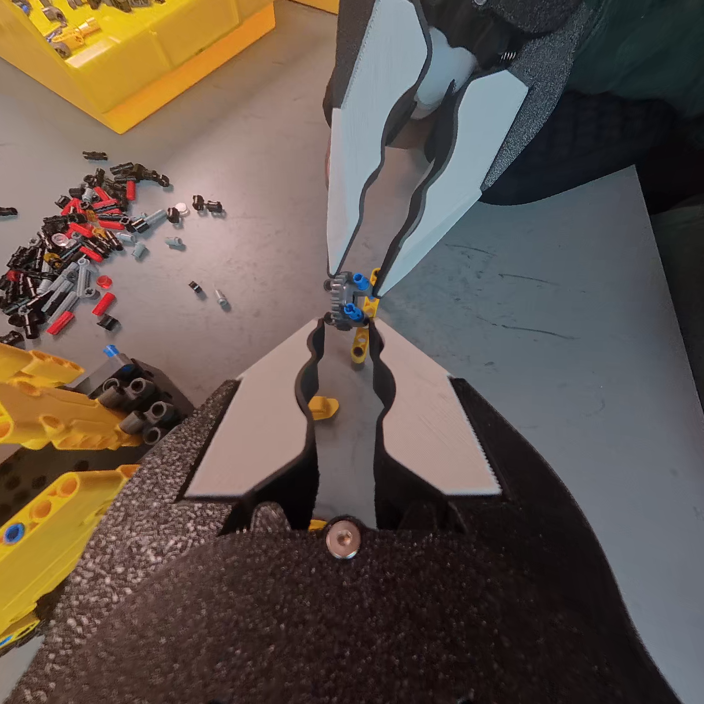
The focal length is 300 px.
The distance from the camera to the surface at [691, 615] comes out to 132 mm.
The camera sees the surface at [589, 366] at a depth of 172 mm.
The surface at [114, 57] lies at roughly 194 mm from the camera.
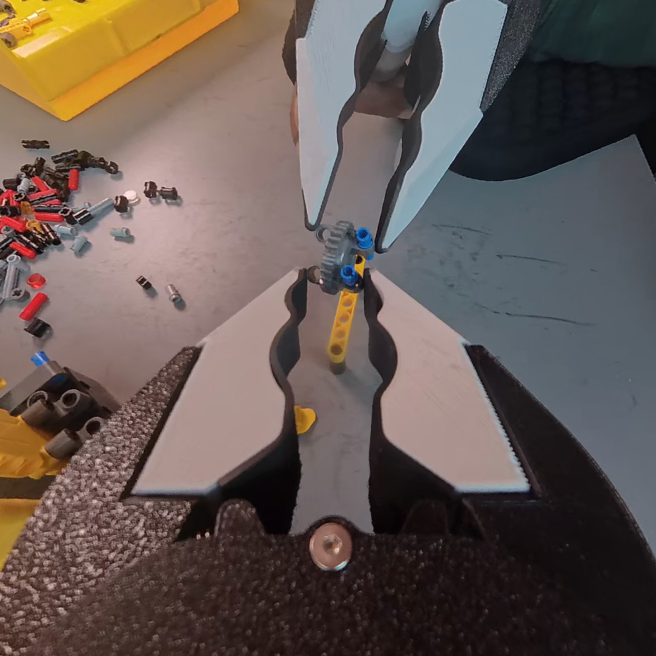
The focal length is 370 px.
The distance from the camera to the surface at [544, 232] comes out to 210 mm.
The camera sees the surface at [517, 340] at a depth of 183 mm.
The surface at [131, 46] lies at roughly 255 mm from the camera.
